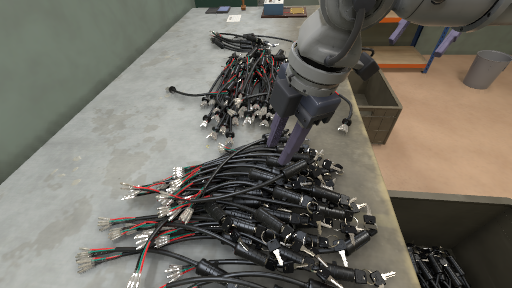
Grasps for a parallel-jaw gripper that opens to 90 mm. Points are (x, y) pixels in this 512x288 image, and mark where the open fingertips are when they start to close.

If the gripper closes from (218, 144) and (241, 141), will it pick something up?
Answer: Yes

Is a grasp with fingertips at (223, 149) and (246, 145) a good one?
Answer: No

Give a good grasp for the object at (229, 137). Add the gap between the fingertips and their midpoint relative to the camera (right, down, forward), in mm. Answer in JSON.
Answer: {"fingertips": [[225, 150], [236, 132]], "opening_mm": 72, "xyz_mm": [-63, -8, 589]}

